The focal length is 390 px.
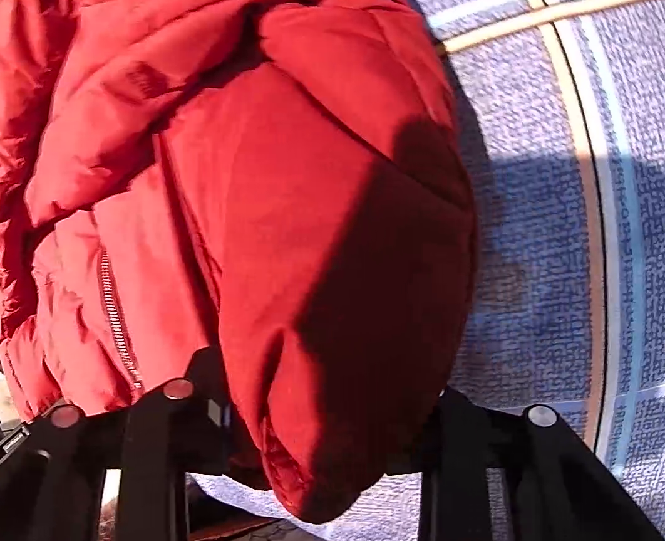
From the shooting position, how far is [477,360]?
5.72 inches

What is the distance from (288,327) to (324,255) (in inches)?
0.67

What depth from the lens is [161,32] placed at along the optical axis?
12.5 cm

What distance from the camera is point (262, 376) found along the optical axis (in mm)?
78

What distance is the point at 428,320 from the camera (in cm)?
8.6

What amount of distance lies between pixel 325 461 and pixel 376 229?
0.167 feet

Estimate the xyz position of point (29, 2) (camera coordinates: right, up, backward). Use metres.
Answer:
(-0.163, 0.139, -0.121)

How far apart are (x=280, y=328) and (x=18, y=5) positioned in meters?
0.23

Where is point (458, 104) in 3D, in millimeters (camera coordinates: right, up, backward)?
(49, 62, -132)

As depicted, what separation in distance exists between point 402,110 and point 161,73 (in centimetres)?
10.7

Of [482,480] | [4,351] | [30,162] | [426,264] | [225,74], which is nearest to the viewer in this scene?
[482,480]

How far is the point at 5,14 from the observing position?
120mm

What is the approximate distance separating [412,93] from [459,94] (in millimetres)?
41

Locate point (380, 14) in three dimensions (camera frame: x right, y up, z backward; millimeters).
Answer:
(19, 90, -114)

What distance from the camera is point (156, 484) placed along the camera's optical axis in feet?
0.18

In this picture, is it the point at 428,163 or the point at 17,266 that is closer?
the point at 428,163

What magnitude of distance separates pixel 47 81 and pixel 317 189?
8.26 inches

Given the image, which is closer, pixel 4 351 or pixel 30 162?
pixel 30 162

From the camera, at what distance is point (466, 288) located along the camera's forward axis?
0.306ft

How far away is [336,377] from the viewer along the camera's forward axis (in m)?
0.07

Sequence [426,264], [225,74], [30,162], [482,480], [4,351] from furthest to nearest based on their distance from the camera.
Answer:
[4,351] → [30,162] → [225,74] → [426,264] → [482,480]

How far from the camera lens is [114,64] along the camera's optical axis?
5.33 inches

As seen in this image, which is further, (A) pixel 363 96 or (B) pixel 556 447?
(A) pixel 363 96
